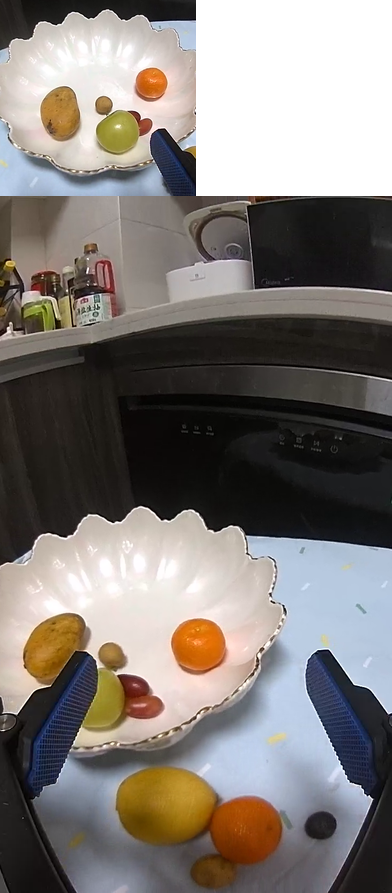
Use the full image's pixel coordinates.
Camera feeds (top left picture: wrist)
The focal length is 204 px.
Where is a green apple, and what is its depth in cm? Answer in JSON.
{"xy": [117, 130], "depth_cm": 20.0}
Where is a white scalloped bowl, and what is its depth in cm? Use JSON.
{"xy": [101, 51], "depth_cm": 34.9}
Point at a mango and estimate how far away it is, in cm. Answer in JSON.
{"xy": [60, 113], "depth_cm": 23.0}
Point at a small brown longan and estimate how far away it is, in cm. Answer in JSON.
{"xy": [104, 105], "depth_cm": 26.0}
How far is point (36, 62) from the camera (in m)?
0.317
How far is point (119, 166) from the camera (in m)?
0.160
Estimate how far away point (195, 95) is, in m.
0.213
